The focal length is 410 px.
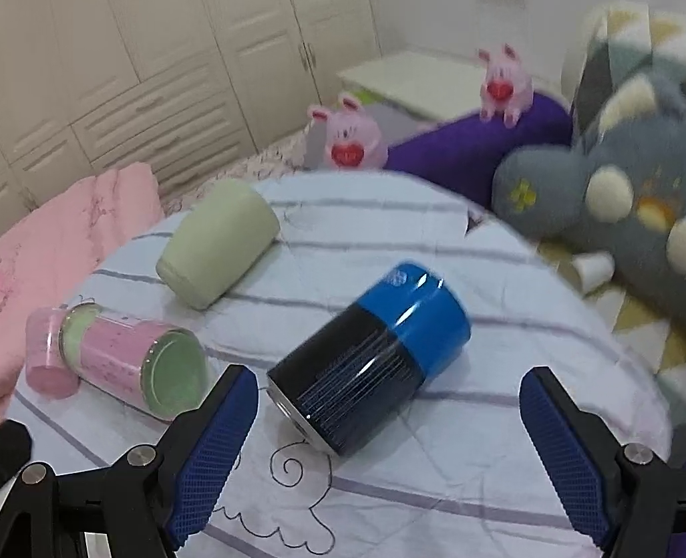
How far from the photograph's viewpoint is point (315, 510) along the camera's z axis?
20.6 centimetres

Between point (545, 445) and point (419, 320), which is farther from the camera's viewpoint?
point (419, 320)

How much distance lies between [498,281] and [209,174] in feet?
6.299

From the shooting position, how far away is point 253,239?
356 millimetres

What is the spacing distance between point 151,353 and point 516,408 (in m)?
0.229

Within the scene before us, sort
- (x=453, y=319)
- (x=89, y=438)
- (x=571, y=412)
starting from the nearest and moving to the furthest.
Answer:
(x=571, y=412) < (x=453, y=319) < (x=89, y=438)

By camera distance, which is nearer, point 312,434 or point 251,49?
point 312,434

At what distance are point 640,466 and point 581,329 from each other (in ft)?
0.681

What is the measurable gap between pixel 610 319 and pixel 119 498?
2.320 feet

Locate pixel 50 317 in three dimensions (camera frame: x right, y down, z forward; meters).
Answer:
(-0.285, 0.039, 0.325)

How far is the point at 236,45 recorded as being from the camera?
166.2 cm

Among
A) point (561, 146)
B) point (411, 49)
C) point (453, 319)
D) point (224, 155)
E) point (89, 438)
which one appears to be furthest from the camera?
point (224, 155)

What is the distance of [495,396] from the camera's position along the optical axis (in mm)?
224

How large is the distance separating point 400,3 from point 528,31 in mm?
776

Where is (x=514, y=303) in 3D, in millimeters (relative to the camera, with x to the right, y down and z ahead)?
(119, 18, 269)

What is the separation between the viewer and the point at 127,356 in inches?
9.87

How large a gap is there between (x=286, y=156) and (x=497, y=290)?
135.3 centimetres

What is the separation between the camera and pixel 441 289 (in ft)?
0.738

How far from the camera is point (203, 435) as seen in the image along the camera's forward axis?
0.278 feet

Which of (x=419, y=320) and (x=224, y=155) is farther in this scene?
(x=224, y=155)

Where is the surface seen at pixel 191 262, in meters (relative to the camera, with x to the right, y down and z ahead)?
(-0.126, -0.012, 0.327)

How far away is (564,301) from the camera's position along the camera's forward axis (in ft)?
0.862

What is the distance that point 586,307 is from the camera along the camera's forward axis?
269mm
